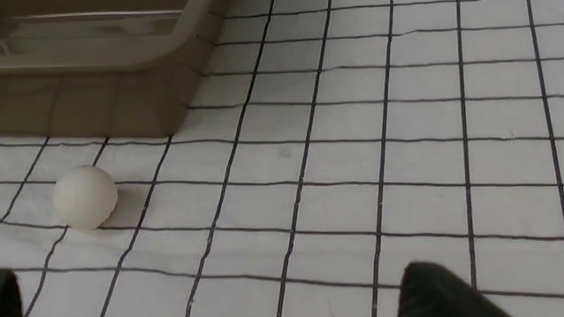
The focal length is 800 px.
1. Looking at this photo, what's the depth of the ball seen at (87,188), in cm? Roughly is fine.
48 centimetres
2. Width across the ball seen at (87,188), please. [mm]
39 millimetres
